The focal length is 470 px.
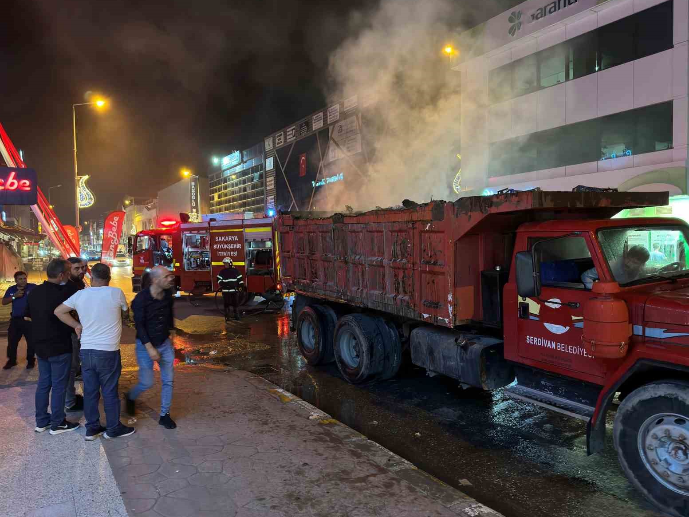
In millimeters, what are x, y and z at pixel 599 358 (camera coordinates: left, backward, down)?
(-2012, -3724, 787)

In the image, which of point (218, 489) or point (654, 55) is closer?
point (218, 489)

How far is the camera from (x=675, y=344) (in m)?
3.24

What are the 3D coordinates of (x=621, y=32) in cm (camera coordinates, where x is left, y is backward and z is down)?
(-870, -1487, -709)

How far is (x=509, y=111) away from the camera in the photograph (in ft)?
60.0

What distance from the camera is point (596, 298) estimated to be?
3491 mm

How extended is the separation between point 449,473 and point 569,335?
5.07 feet

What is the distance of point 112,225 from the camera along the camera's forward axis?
69.1 ft

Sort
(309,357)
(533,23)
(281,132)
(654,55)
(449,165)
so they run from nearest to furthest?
1. (309,357)
2. (654,55)
3. (533,23)
4. (449,165)
5. (281,132)

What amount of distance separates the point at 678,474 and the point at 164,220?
1844 centimetres

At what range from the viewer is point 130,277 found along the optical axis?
96.0 ft

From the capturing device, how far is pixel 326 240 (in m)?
7.06

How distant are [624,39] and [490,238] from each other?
45.7ft

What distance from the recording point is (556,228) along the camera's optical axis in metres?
4.19

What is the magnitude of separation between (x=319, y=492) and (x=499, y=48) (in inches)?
750

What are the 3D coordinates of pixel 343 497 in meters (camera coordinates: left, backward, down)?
(0.01, -3.31, 1.68)

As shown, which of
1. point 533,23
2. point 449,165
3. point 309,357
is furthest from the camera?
point 449,165

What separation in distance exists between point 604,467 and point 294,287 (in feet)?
17.4

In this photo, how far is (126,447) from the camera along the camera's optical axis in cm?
404

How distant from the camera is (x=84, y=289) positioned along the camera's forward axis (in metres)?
4.19

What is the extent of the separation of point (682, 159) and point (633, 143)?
1635mm
